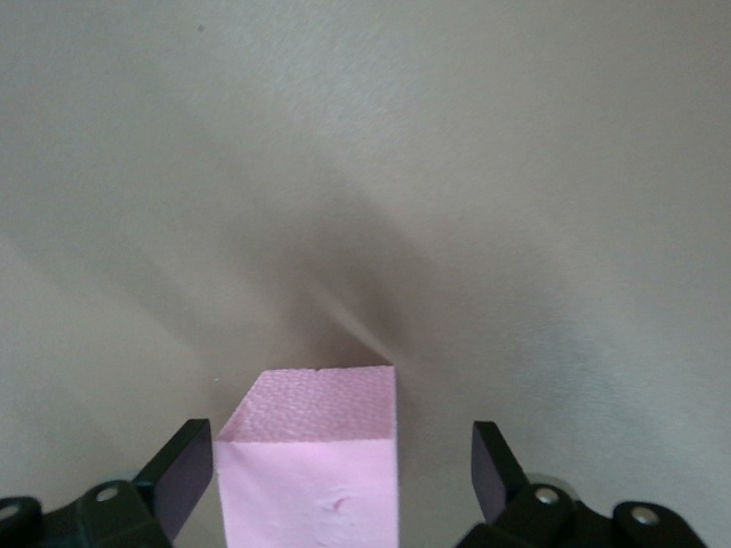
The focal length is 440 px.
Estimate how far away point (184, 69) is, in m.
0.181
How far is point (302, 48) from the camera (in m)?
0.177
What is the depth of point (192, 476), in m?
0.127
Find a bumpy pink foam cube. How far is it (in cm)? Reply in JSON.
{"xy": [305, 450], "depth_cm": 14.4}
